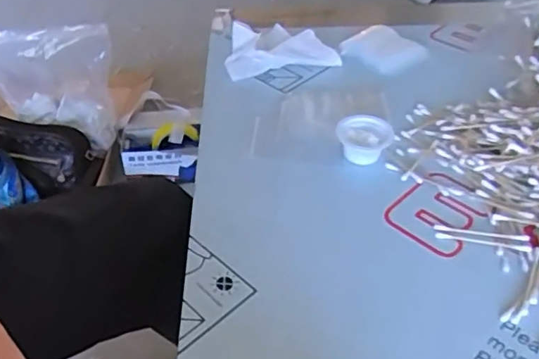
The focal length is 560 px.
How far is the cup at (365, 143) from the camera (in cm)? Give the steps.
Edges: (335, 134), (394, 134)
Actual size ≈ 6.0 cm
Apparent size = 394 − 335 = 59 px
Distance from the camera = focal length × actual size / apparent size = 560 × 6.0 / 59 = 56.9 cm
